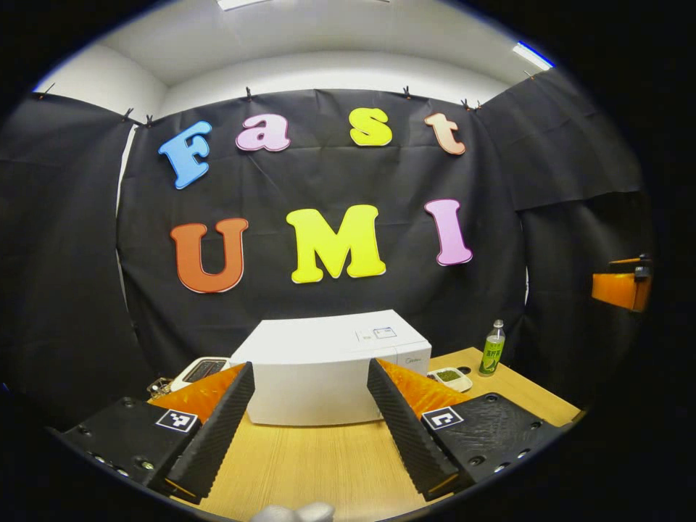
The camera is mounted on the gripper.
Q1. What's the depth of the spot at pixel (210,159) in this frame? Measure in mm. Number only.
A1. 721

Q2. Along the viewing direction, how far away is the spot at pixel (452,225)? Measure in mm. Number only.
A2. 853

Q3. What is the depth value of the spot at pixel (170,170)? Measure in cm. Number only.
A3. 68

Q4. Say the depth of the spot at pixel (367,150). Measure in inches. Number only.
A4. 33

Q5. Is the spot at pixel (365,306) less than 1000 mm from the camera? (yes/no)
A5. yes

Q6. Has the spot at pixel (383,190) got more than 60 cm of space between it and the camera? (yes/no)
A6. yes

